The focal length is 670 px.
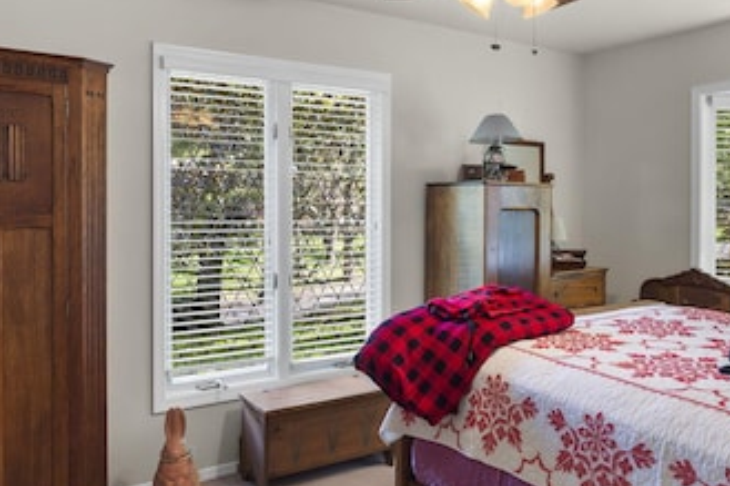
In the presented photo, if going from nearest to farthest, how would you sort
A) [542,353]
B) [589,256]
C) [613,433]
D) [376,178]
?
[613,433], [542,353], [376,178], [589,256]

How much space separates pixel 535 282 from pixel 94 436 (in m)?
2.51

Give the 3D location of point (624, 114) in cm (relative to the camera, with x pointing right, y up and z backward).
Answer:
(185, 91, -461)

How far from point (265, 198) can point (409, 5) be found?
4.42 ft

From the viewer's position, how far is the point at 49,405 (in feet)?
8.80

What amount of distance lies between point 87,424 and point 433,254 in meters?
2.10

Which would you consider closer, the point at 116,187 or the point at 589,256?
the point at 116,187

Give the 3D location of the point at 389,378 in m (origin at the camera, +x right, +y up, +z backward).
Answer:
(0.09, -0.44, -2.23)

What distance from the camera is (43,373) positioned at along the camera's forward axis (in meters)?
2.66

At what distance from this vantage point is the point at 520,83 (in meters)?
4.55

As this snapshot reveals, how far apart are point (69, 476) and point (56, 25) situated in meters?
1.91

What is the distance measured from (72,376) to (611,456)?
6.70ft

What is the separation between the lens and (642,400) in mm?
1672

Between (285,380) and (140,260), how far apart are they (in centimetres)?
101

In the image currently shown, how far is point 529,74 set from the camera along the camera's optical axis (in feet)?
15.1

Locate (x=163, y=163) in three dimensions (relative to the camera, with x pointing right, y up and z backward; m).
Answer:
(-0.97, 0.39, -3.30)

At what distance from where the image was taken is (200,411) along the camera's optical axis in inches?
137

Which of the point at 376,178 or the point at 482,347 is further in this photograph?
the point at 376,178

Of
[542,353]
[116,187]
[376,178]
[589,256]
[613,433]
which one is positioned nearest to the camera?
[613,433]

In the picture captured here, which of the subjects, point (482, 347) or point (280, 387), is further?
point (280, 387)

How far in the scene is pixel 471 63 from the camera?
14.0ft

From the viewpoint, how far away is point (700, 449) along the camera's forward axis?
4.82 ft

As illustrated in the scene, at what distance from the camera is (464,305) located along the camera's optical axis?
238 centimetres
